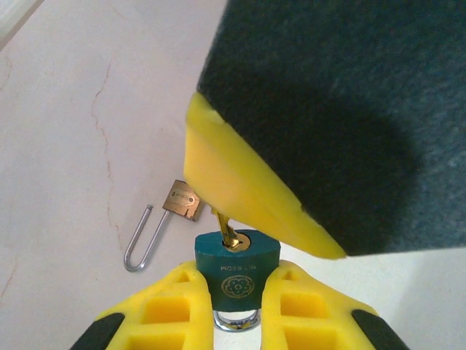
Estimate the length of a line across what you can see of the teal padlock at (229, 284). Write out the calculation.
True size ~ 3.3 cm
Edges: (220, 329), (241, 230)
Apparent size = sqrt((241 - 220)**2 + (329 - 230)**2) = 101 px
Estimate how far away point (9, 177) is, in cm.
30.6
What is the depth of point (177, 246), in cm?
22.1
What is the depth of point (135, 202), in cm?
24.7
